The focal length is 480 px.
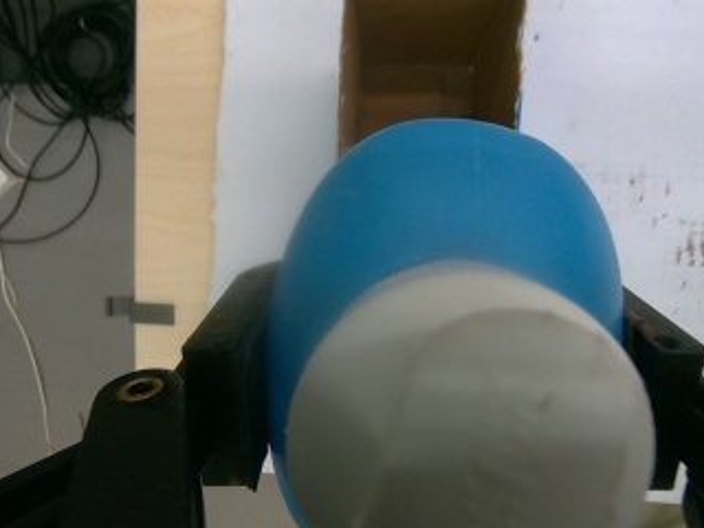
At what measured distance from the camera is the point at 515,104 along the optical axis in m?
0.27

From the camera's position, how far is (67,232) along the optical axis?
114.9 cm

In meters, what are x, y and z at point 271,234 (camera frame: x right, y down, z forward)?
(-0.074, -0.028, 0.447)

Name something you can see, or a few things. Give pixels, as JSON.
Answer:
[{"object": "bottle", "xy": [445, 207]}, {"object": "white cap", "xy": [467, 405]}]

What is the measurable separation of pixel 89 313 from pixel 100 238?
7.26 inches

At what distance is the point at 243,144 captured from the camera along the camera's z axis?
1.443ft

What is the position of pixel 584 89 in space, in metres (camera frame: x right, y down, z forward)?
(0.203, -0.153, 0.407)

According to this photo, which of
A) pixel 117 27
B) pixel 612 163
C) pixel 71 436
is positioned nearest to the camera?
pixel 612 163

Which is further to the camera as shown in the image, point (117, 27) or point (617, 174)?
point (117, 27)

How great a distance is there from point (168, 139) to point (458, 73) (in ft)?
0.89

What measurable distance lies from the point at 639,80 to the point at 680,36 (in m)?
0.05

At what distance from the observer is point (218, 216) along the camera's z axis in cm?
45.0

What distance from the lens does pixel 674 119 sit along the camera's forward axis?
40.1 cm

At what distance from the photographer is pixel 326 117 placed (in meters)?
0.43

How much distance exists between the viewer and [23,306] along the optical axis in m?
1.18

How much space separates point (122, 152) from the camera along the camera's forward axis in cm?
111.4

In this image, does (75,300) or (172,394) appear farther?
(75,300)
